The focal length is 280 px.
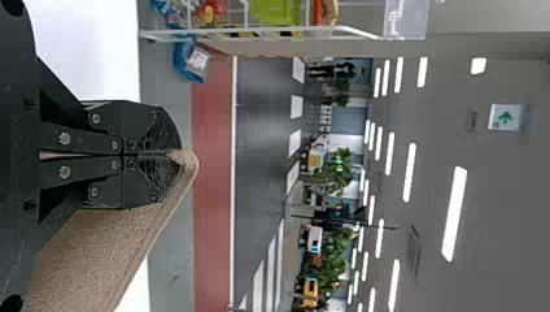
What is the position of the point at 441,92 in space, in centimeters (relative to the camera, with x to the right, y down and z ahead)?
(273.1, -101.3, 457.5)

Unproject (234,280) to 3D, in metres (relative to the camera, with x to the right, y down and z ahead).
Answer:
(-0.509, 1.552, 3.472)

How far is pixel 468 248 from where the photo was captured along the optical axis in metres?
3.276

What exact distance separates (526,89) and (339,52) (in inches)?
68.30

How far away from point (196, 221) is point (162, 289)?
59.3 centimetres

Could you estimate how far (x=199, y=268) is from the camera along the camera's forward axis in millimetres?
2496

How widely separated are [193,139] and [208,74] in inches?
23.12

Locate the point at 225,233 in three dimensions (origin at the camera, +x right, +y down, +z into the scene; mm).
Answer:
(-547, 857, 3067)

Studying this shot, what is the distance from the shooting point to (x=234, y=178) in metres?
3.212

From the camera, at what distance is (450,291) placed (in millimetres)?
3647

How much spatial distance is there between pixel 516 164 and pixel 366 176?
922.1cm

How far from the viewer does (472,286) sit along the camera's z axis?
3106 mm

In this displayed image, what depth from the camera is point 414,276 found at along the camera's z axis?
5.179 metres

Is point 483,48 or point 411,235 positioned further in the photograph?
point 411,235

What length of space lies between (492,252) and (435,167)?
2023 millimetres

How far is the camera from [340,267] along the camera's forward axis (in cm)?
1087.5

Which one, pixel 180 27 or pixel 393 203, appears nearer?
pixel 180 27

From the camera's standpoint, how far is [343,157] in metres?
10.260

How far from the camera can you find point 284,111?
5821mm

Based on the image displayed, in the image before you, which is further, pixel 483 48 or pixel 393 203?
pixel 393 203

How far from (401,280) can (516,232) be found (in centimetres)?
408.3

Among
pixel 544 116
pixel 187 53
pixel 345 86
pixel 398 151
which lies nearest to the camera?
pixel 187 53

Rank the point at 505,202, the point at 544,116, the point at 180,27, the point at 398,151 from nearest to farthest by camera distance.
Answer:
the point at 180,27 < the point at 544,116 < the point at 505,202 < the point at 398,151
